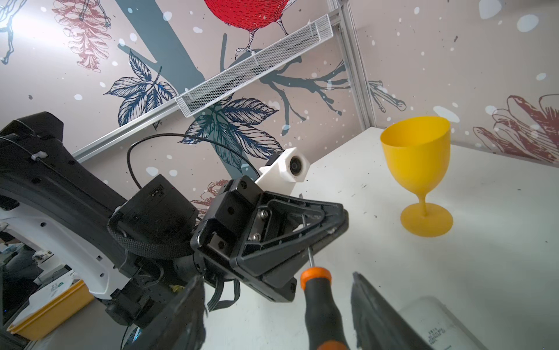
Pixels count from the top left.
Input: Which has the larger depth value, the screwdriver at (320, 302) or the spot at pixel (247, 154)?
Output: spot at pixel (247, 154)
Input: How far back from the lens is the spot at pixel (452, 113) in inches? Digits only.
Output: 18.5
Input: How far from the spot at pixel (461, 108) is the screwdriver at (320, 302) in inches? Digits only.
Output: 22.2
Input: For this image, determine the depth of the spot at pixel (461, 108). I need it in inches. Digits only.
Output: 17.6
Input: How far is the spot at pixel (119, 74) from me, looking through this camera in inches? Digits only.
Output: 20.9
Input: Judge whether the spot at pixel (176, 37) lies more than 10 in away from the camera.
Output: yep
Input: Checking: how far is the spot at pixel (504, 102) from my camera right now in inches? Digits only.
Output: 14.7
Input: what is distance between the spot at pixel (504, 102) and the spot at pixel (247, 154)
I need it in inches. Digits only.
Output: 24.8
